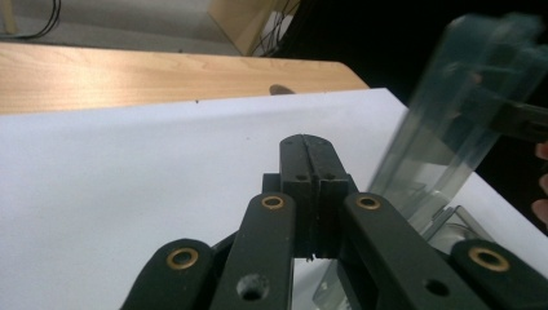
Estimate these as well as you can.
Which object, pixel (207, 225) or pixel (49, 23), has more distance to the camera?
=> pixel (49, 23)
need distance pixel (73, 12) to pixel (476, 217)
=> 172.6 centimetres
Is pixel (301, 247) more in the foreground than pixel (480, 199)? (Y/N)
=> Y
